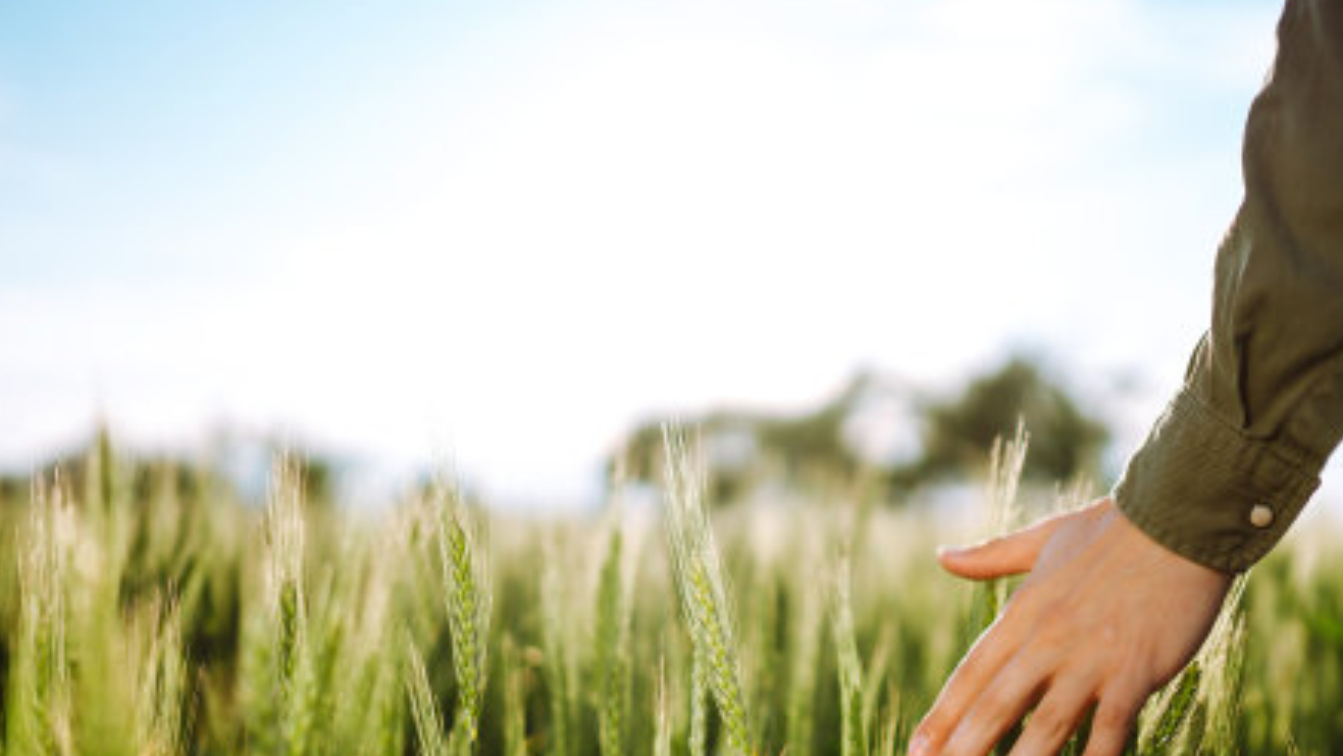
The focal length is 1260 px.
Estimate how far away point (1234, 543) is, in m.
0.636
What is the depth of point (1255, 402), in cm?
62.5
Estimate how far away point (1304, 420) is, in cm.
62.2
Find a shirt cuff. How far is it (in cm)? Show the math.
Location: (1212, 488)
Opposite edges: (1133, 457), (1295, 518)
Apparent span = √((1295 − 1133)² + (518 − 457)²) = 173 px
True span ≈ 8.7 cm
Depth = focal length × true span / apparent span = 1260 × 8.7 / 173 = 63.4 cm
